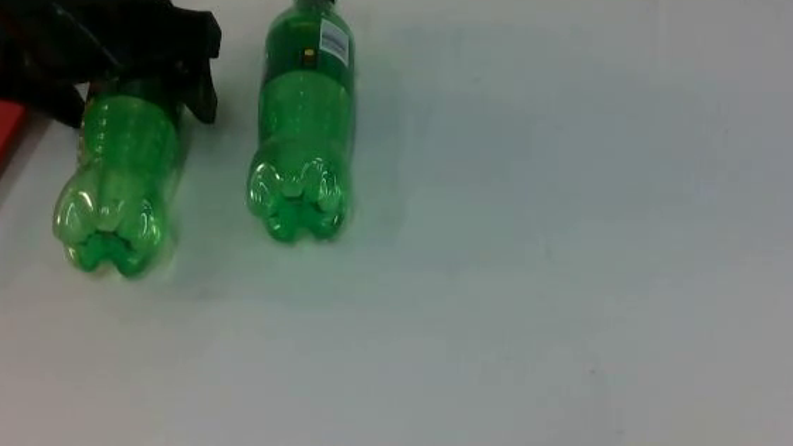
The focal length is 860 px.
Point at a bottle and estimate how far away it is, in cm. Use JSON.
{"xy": [298, 182], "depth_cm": 48.9}
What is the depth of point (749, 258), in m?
0.502
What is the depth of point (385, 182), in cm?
55.3
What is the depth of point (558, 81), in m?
0.615
